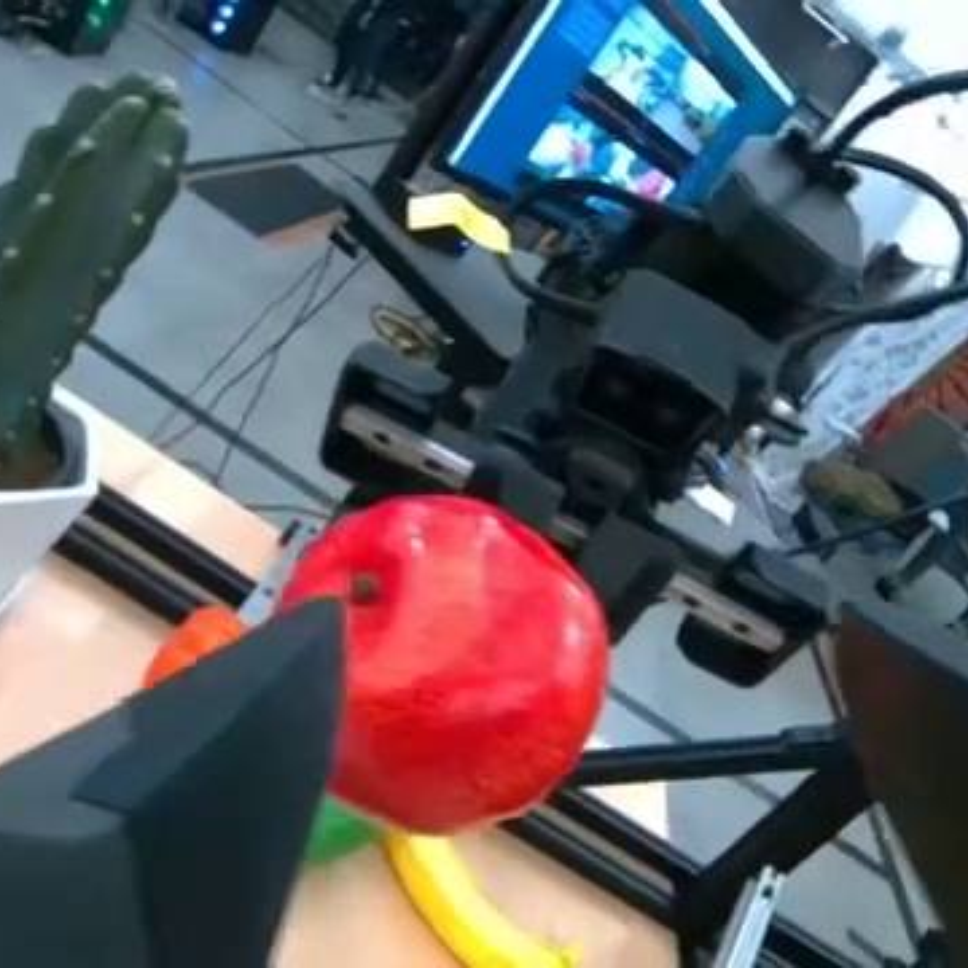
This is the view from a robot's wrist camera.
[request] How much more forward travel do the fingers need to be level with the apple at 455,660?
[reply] Roughly 2.4 in ahead of the tips.
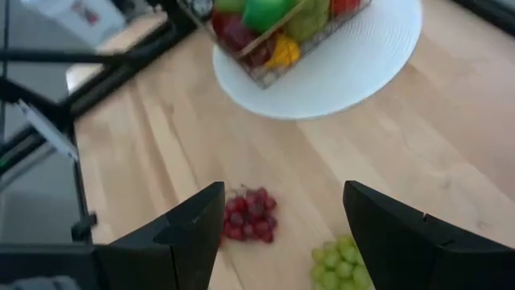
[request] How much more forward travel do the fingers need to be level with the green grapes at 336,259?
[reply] Roughly 5.1 in ahead of the tips.
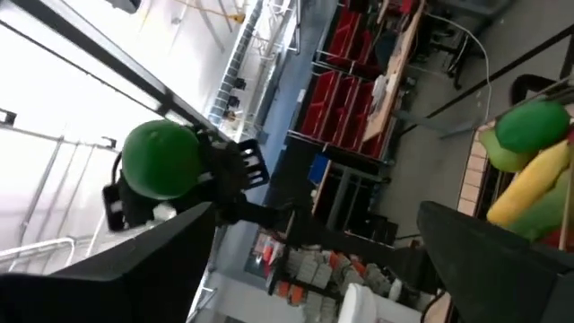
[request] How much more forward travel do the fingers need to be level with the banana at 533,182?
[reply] Roughly 9.3 in ahead of the tips.
